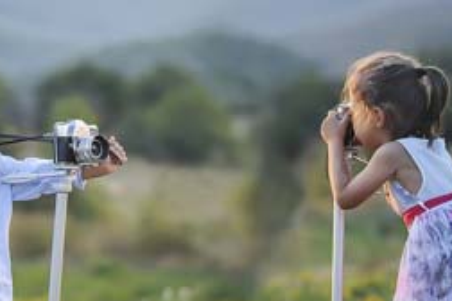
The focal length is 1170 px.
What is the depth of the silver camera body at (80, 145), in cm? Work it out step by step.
Opposite edges: (52, 142), (107, 142)
Actual size ≈ 19.8 cm
Size in the image = 107 - 52 = 55 px
Depth = focal length × actual size / size in the image = 1170 × 19.8 / 55 = 421.2 cm
